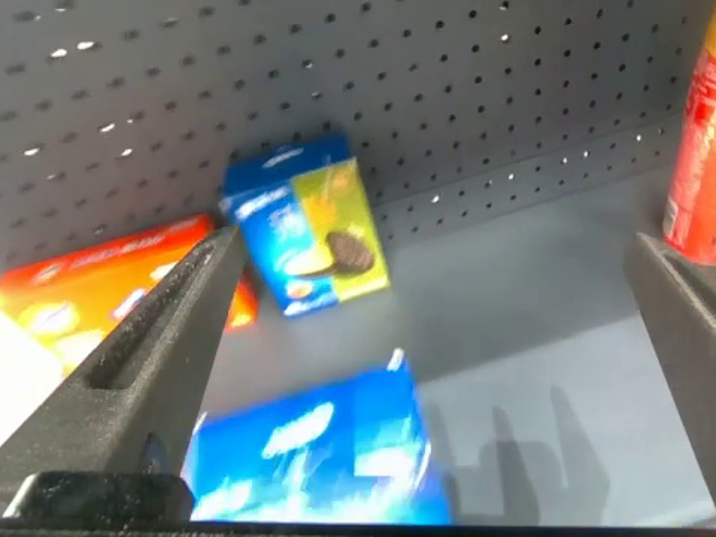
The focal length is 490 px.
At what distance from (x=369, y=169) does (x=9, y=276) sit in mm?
306

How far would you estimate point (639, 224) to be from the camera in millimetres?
436

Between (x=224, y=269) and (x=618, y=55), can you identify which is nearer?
(x=224, y=269)

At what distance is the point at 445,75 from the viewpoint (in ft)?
1.229

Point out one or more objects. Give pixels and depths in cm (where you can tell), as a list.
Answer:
- blue box (321, 455)
- blue-green box (309, 224): 37.9 cm

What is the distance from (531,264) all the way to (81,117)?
372mm

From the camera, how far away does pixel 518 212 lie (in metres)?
0.474

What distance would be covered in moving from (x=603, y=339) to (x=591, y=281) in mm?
63

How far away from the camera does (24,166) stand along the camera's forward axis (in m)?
0.370

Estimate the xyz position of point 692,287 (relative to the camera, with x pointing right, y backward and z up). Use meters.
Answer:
(0.072, -0.099, -0.004)

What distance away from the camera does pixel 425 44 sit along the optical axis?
357mm

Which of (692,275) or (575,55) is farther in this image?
(575,55)

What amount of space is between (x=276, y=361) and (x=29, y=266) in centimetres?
21.8

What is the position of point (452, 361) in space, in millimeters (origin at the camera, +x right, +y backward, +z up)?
(73, -373, -72)

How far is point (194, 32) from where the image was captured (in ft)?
1.080

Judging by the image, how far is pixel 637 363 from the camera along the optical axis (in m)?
0.336

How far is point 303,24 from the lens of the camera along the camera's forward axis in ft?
1.101

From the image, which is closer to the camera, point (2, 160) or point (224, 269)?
point (224, 269)
